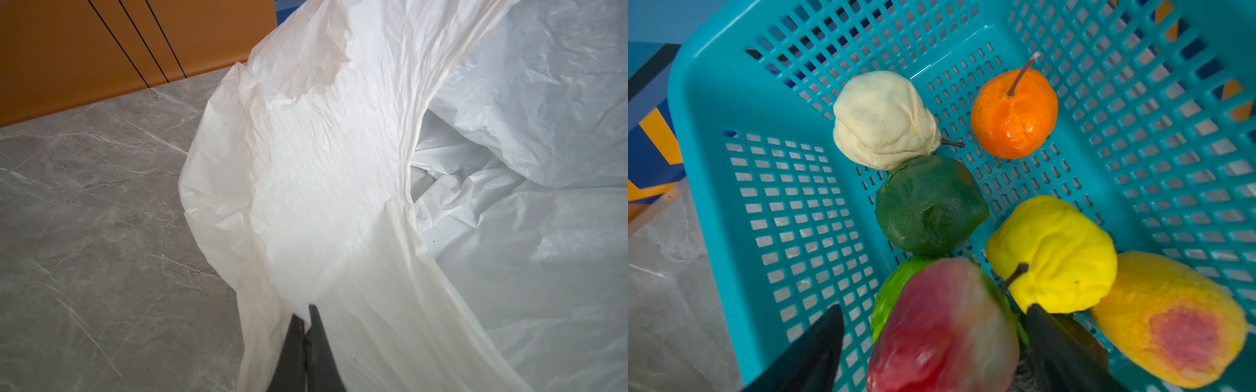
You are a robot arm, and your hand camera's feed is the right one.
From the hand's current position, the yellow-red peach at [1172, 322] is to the right.
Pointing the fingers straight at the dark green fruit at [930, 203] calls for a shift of 0.4 centimetres to the left and 2.3 centimetres up.
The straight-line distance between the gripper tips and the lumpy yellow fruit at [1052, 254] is 7.0 centimetres.
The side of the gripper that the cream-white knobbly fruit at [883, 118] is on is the left.
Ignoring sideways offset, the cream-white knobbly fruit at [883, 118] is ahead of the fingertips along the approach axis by 9.0 centimetres.
